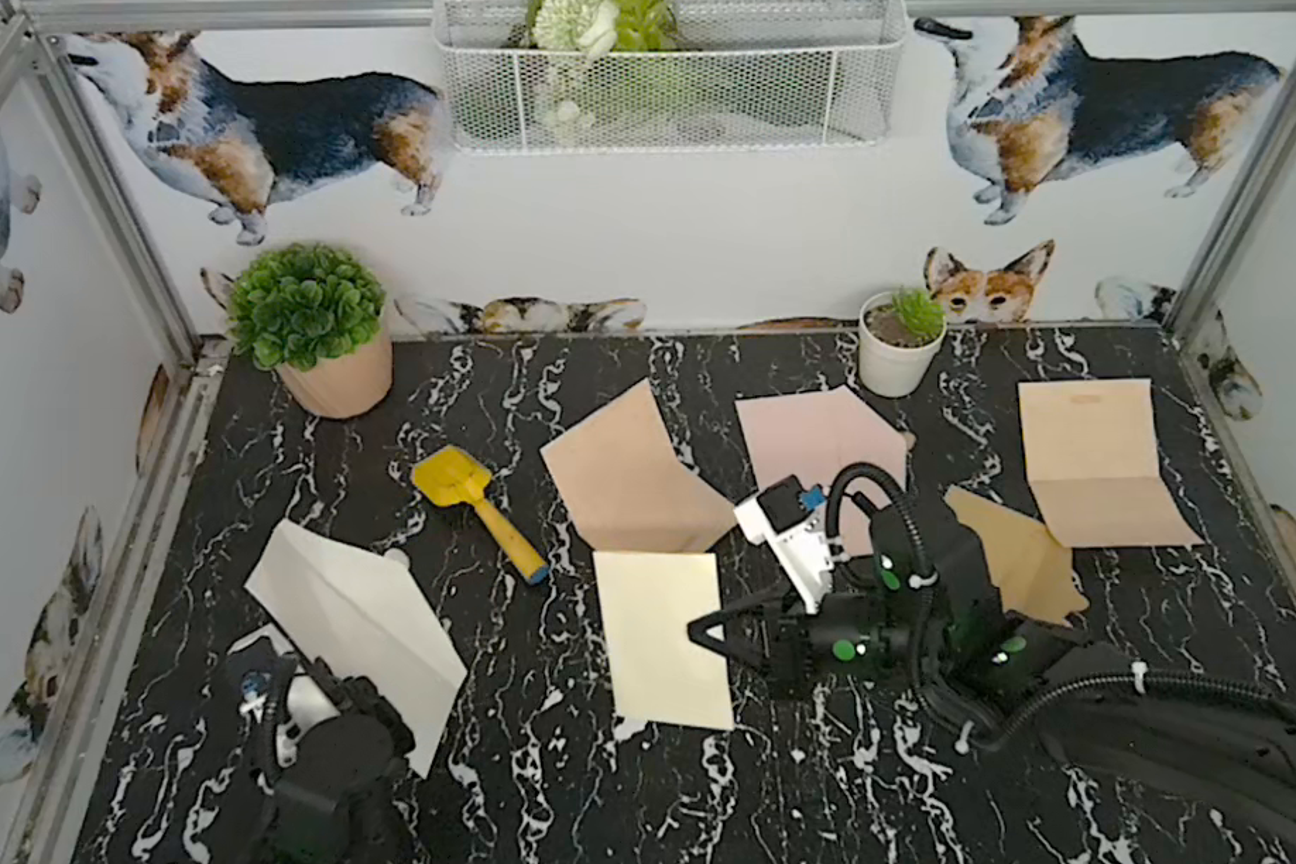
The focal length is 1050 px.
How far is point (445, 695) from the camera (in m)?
0.951
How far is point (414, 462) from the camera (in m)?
1.121
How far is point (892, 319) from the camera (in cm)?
113.5
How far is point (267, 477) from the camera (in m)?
1.119
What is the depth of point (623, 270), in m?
1.236
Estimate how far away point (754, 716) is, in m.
0.942
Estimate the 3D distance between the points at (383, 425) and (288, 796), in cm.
59.9
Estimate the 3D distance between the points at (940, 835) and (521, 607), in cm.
42.4
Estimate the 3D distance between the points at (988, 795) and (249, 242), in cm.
93.5
